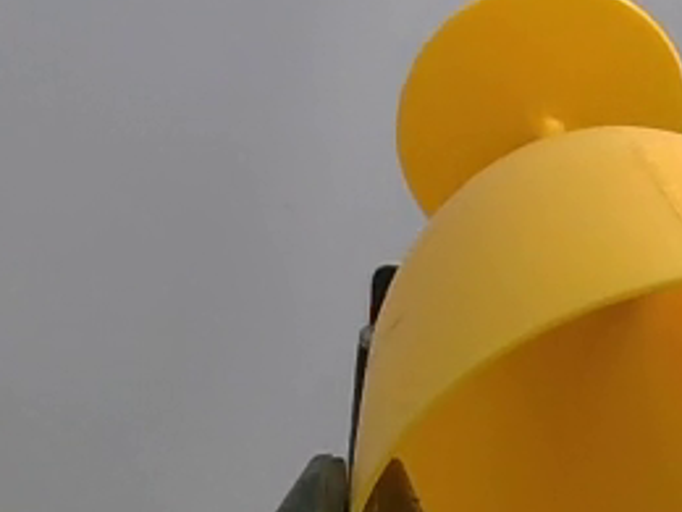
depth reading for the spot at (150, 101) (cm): 60.9
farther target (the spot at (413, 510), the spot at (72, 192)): spot at (72, 192)
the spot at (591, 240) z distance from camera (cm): 12.9
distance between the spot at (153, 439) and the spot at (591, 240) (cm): 54.3
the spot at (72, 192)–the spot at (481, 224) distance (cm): 49.5
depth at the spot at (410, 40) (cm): 60.1
